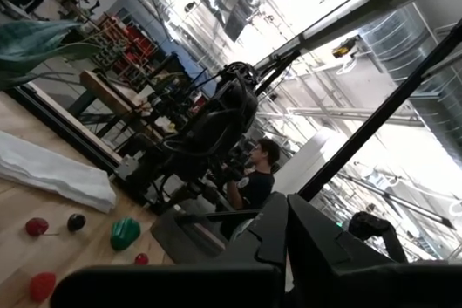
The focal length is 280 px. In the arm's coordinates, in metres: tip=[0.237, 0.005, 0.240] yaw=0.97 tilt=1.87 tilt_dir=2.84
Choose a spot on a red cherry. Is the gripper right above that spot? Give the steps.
Red cherry: at (37, 225)
Going straight down, the gripper lands: below the picture
Offset right in the picture ≈ -0.190 m
Offset up in the picture ≈ 0.267 m
Picture right, in the arm's axes = (cos(yaw), sin(yaw)) = (cos(0.97), sin(0.97)) = (0.565, 0.825)
Picture up, in the arm's axes = (-sin(yaw), cos(yaw)) = (-0.825, 0.565)
Move = offset right × picture right + offset up × picture up = -0.190 × (0.565, 0.825) + 0.267 × (-0.825, 0.565) = (-0.328, -0.006) m
Goal = tip + move = (0.237, 0.005) + (-0.328, -0.006) = (-0.091, -0.001) m
Length of the move = √((-0.328)² + (-0.006)²) = 0.328 m
Lined up (within 0.02 m)? 0.328 ≥ 0.02, so no
